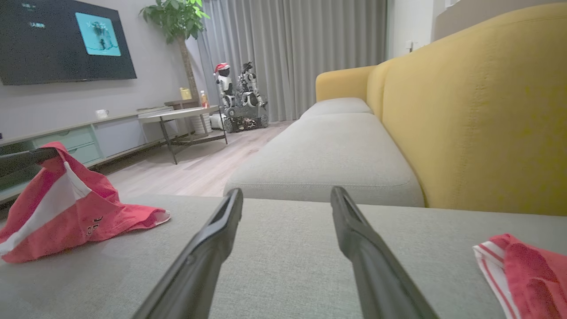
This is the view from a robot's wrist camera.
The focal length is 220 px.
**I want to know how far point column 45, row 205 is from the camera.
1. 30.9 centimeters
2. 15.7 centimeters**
1

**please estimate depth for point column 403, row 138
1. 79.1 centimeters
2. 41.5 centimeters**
1

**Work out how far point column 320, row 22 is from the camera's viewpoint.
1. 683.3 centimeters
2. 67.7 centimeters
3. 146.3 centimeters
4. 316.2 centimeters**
4

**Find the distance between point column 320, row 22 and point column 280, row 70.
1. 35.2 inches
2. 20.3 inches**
1

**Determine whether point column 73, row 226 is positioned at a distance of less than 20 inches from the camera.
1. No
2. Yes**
2

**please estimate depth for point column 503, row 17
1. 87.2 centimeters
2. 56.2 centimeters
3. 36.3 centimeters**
3

